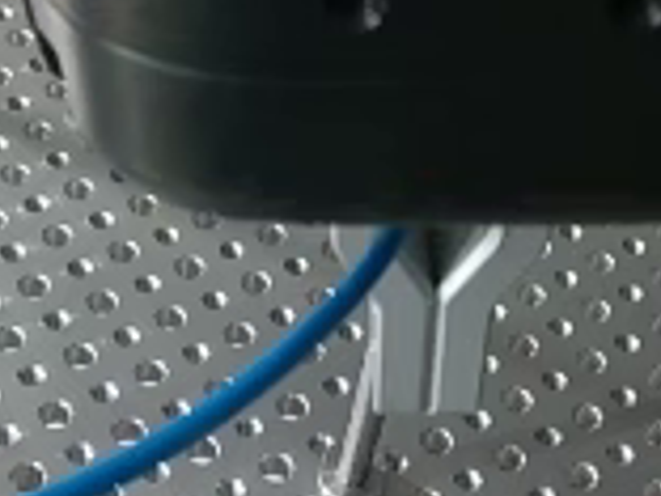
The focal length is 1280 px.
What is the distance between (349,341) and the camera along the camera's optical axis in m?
0.365

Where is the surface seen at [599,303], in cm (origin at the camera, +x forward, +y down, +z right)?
(38.7, 1.7, 8.1)

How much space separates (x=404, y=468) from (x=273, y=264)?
0.077m

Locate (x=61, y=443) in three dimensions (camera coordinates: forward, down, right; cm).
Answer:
(33.0, 5.0, -6.9)

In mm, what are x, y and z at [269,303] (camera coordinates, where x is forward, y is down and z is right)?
(370, 16, -18)

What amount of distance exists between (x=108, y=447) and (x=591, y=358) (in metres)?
0.141

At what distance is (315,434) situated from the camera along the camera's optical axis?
342 mm

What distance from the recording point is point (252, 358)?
14.03 inches

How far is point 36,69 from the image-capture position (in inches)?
16.85

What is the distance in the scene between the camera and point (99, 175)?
39.6 centimetres

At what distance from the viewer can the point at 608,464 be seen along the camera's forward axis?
13.66 inches

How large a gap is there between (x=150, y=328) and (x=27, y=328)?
33mm

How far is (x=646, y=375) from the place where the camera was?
36.9cm

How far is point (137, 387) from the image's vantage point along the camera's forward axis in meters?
0.344

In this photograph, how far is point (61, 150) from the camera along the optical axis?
40.1 centimetres
